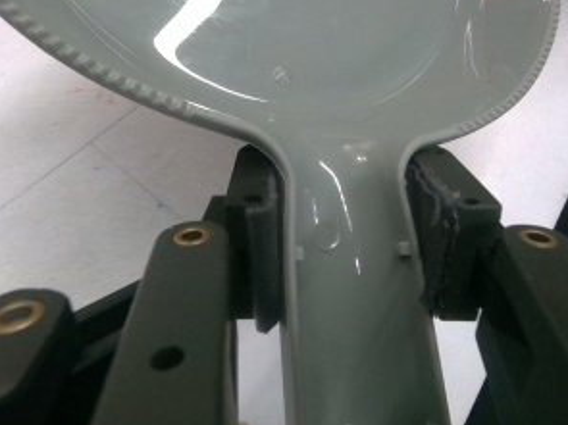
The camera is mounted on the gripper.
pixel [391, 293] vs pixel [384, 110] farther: pixel [384, 110]
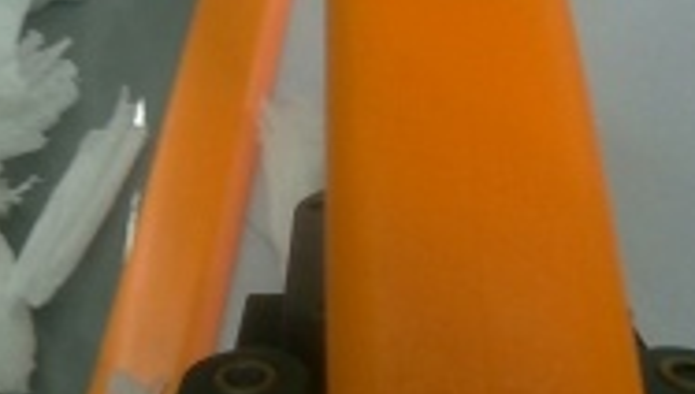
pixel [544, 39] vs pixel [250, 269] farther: pixel [250, 269]
